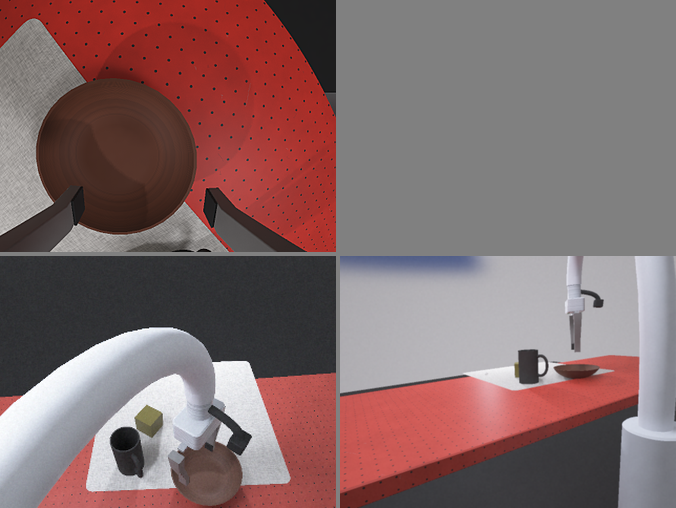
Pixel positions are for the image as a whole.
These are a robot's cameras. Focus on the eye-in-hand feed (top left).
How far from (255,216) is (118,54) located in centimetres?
26.3

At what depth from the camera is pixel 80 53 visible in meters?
0.213

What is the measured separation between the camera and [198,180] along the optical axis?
0.803 feet

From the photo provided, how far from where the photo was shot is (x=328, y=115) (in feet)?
0.837

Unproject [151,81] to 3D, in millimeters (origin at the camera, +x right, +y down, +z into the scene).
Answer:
(-17, -47, 225)

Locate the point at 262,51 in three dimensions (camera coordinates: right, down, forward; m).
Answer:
(0.114, -0.087, 0.233)

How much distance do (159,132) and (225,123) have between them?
0.248ft

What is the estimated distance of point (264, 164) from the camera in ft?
0.826

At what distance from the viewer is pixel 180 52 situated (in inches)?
8.83

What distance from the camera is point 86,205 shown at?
8.55 inches

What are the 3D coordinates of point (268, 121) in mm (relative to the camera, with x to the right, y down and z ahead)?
(122, -5, 245)

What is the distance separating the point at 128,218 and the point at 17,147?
0.513 ft

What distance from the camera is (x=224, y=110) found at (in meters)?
0.237

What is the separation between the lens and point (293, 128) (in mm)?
250

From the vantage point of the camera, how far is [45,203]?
0.230m
